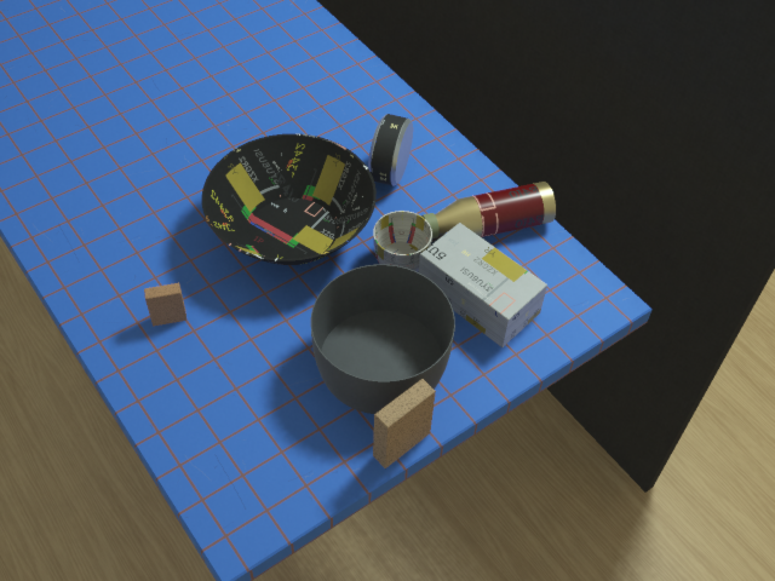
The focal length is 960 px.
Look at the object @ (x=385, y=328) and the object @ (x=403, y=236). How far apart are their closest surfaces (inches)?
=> 1.5 in
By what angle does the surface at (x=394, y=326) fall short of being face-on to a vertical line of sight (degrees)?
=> 0°
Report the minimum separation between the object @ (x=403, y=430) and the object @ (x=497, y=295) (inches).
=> 5.3 in
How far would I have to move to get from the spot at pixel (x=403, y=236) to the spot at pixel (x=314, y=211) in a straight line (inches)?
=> 4.6 in
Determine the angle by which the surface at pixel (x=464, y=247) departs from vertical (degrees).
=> 90°
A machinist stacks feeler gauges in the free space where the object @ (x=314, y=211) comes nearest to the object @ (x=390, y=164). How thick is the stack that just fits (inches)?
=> 0.7 in
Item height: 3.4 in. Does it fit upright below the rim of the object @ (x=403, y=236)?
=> nope
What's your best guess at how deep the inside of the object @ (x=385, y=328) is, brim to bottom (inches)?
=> 2.9 in
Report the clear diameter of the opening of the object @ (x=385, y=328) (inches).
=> 5.8 in
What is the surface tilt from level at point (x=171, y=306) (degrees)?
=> 90°
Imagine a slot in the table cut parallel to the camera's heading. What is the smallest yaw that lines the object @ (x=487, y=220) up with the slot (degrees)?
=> 71°
